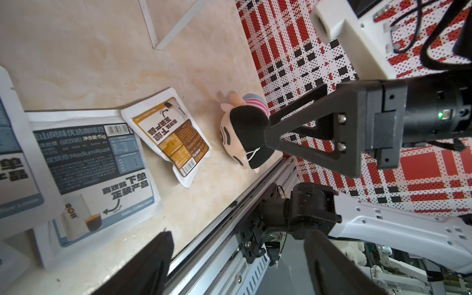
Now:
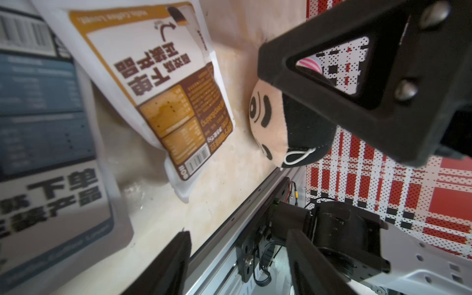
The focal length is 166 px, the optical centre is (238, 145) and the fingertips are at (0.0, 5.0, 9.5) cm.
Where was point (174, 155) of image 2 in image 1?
[176, 163]
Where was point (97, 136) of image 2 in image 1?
[144, 159]
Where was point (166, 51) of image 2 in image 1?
[166, 121]
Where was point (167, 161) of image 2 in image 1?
[173, 167]
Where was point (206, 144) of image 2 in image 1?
[192, 158]
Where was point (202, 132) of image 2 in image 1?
[189, 152]
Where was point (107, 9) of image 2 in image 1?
[142, 113]
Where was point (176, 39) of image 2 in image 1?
[169, 115]
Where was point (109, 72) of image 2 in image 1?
[146, 134]
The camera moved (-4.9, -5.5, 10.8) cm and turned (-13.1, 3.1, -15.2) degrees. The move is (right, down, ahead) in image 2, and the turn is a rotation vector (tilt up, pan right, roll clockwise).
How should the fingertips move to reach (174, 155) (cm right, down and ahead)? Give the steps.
Match in image 1: (176, 163)
Lens distortion: small
Corrected for the turn = (176, 163) rotated by (13.1, -3.1, 15.2) degrees = (167, 106)
Disparity in y = 106 - 155 = -49 px
Pixels from centre = 106 - 145 = -39 px
Depth = (focal length · move down - pixels from centre · move ahead) / disparity = (166 · (-5.5) - (-39) · 10.8) / (-49) = (-913 - (-421.2)) / (-49) = -491.8 / (-49) = 10.0 cm
Right of the camera = (x - centre x) · depth / focal length = (174 - 238) · 10.0 / 166 = -3.9 cm
Down from the camera = (y - centre y) · depth / focal length = (155 - 145) · 10.0 / 166 = 0.6 cm
From the fingertips = (right, down, depth) - fingertips = (-3.9, 0.6, 10.0) - (0.0, 5.0, 9.5) = (-3.9, -4.4, 0.5) cm
Would the fingertips close on that exact spot? no
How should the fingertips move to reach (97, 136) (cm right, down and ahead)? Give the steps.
Match in image 1: (144, 159)
Lens distortion: small
Corrected for the turn = (144, 159) rotated by (13.1, -3.1, 15.2) degrees = (134, 93)
Disparity in y = 93 - 136 = -43 px
Pixels from centre = 93 - 145 = -52 px
Depth = (focal length · move down - pixels from centre · move ahead) / disparity = (166 · (-5.5) - (-52) · 10.8) / (-43) = (-913 - (-561.6)) / (-43) = -351.4 / (-43) = 8.2 cm
Right of the camera = (x - centre x) · depth / focal length = (97 - 238) · 8.2 / 166 = -7.0 cm
Down from the camera = (y - centre y) · depth / focal length = (136 - 145) · 8.2 / 166 = -0.4 cm
From the fingertips = (right, down, depth) - fingertips = (-7.0, -0.4, 8.2) - (0.0, 5.0, 9.5) = (-7.0, -5.4, -1.3) cm
Would the fingertips close on that exact spot? no
